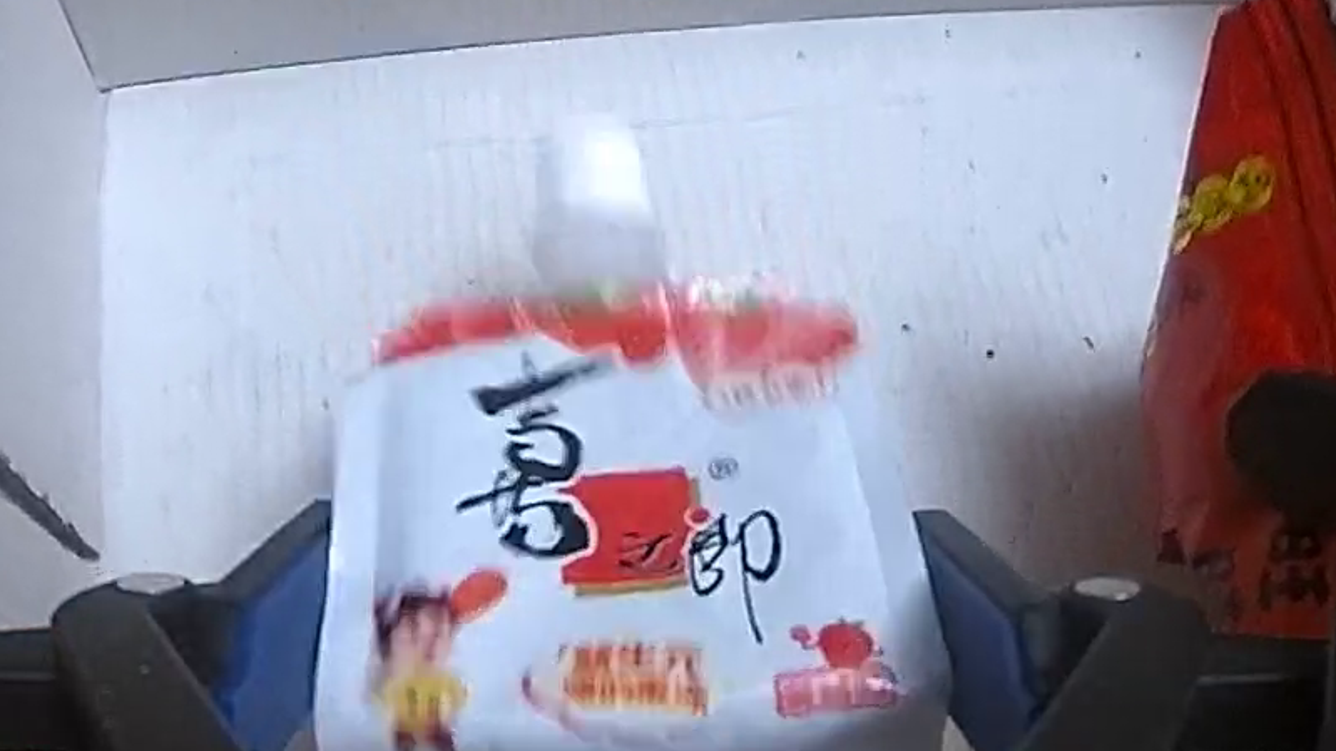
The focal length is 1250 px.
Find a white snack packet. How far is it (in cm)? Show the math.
Location: (632, 597)
Edges: (327, 598), (919, 550)
Span in the image = √((919 - 327)² + (598 - 550)²) = 594 px
True span ≈ 6.6 cm
Depth = focal length · true span / span in the image = 1250 · 6.6 / 594 = 13.9 cm
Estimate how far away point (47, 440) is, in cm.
17.7
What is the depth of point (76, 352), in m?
0.199
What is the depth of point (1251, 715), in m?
0.085
